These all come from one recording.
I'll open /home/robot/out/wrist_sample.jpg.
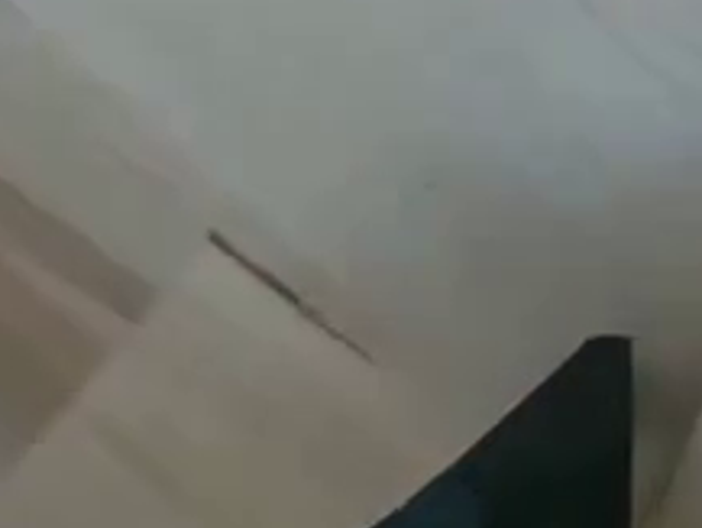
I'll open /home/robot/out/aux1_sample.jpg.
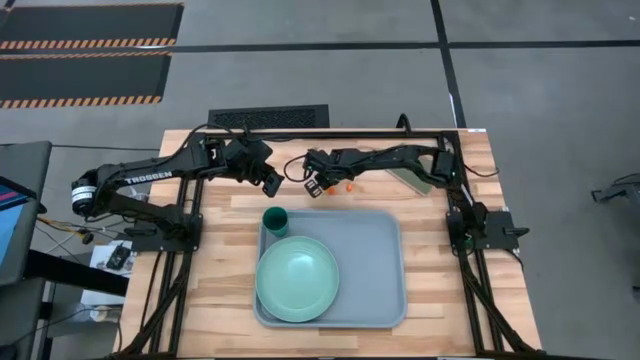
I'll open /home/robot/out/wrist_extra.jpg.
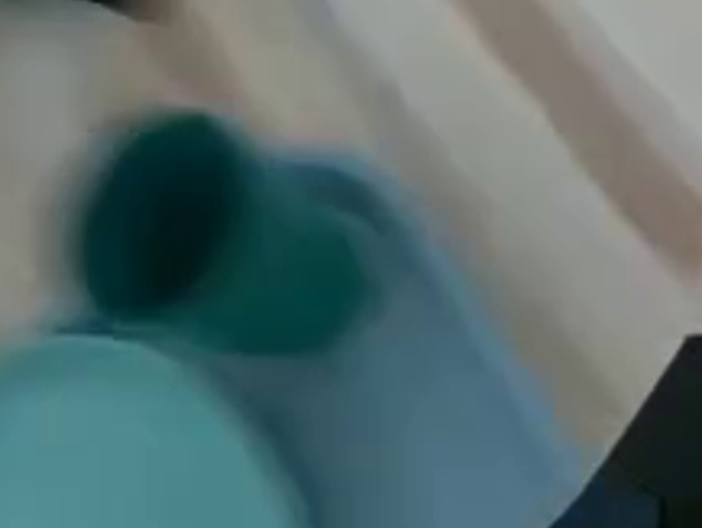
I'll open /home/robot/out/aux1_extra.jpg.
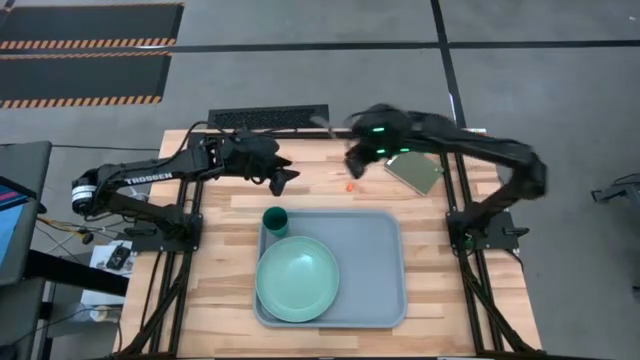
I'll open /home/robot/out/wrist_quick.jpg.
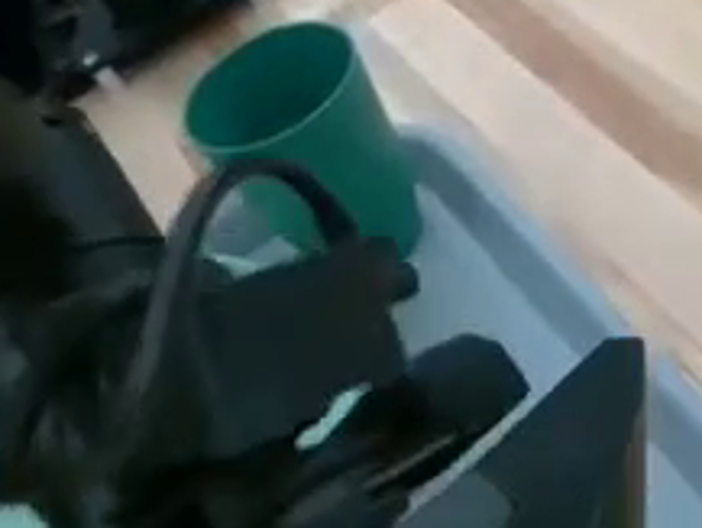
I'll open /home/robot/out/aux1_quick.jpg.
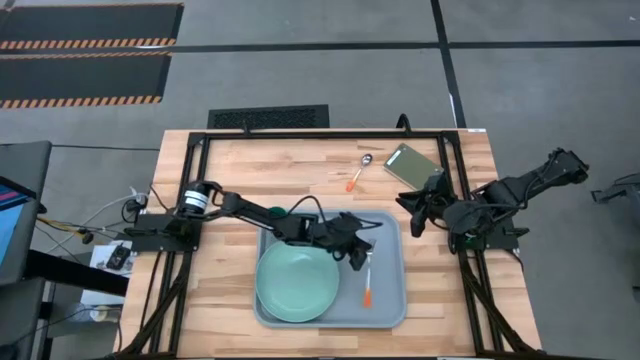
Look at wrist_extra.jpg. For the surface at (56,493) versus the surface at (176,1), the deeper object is the surface at (176,1).
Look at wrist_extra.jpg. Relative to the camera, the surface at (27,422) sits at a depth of 51 cm.
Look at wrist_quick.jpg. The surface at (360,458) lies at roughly 28 cm from the camera.
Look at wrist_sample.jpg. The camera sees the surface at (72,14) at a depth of 12 cm.
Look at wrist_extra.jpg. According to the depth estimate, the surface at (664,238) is 41 cm from the camera.
